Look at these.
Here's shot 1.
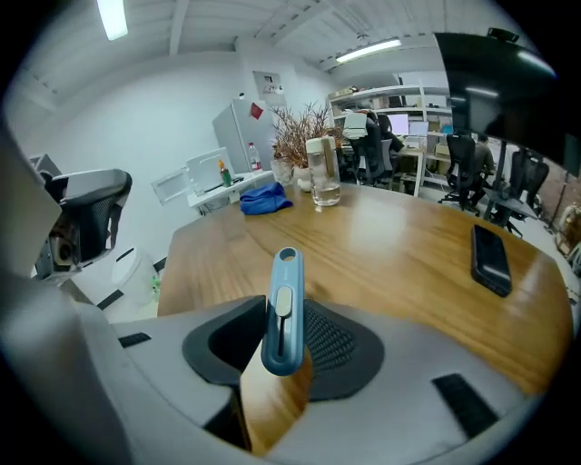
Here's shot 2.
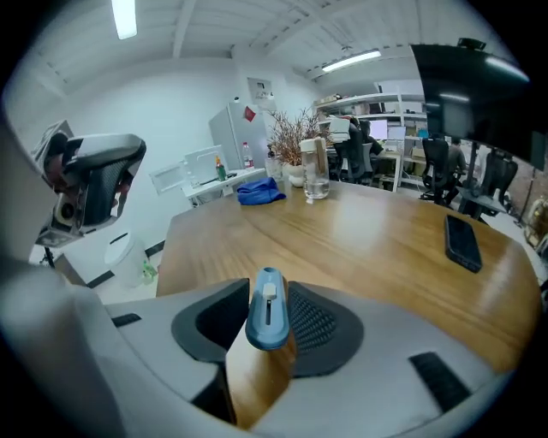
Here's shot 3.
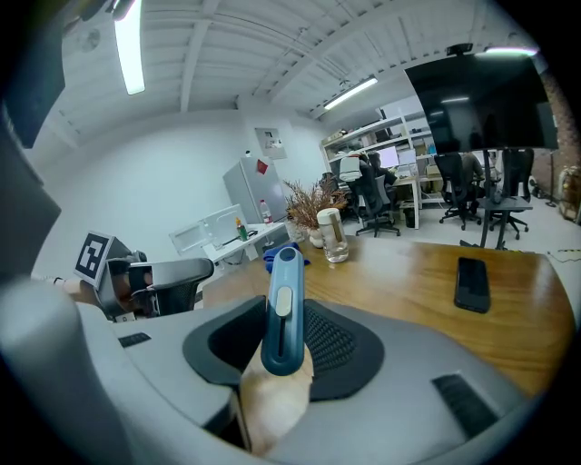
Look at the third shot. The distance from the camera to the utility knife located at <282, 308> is 10 cm.
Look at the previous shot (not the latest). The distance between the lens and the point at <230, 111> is 114 cm.
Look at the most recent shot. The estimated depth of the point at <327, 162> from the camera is 318 cm.
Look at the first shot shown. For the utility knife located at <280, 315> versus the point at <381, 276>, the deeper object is the point at <381, 276>.
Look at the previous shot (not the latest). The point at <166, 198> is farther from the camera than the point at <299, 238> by 126 cm.
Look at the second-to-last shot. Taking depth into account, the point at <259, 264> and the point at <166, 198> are 194 cm apart.
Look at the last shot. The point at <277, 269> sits 12 cm from the camera.
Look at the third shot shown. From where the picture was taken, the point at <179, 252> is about 116 cm away.
